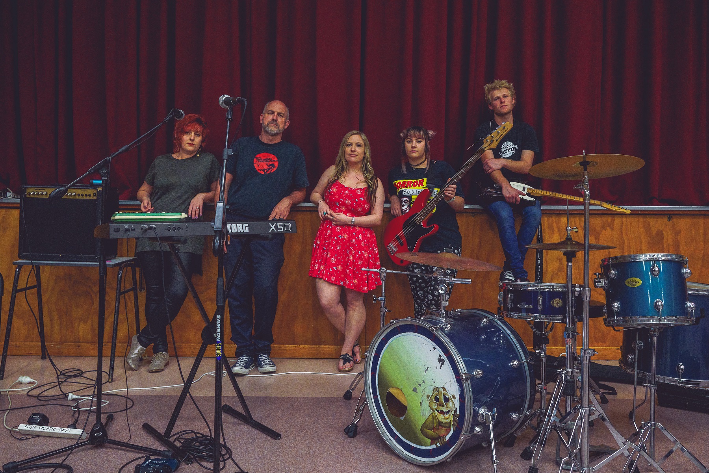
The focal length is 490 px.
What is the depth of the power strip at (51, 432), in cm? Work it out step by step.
Edge pixels: (17, 428), (86, 434)
Actual size: about 29.5 cm
Apparent size = sqrt((86 - 17)^2 + (434 - 428)^2) = 69 px
Depth = focal length * actual size / apparent size = 490 * 29.5 / 69 = 209.5 cm
